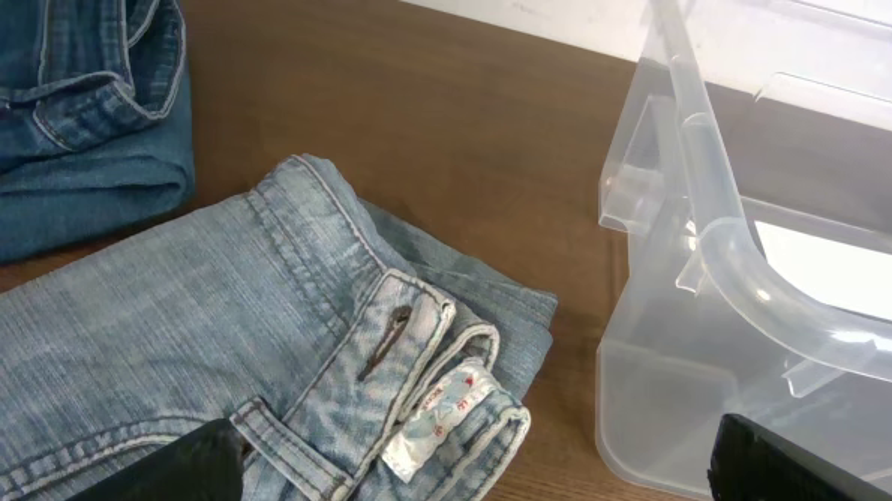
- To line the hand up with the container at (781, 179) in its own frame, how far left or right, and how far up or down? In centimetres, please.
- right by 22.9 centimetres, then down by 2.7 centimetres
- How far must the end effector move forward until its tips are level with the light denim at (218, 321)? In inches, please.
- 3.6 inches
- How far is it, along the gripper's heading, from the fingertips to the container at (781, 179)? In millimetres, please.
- 291 millimetres
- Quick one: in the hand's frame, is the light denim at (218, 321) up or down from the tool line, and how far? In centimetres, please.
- down by 3.0 centimetres
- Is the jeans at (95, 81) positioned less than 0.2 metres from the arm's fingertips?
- no
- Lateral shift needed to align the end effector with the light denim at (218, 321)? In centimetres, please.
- left by 10.3 centimetres
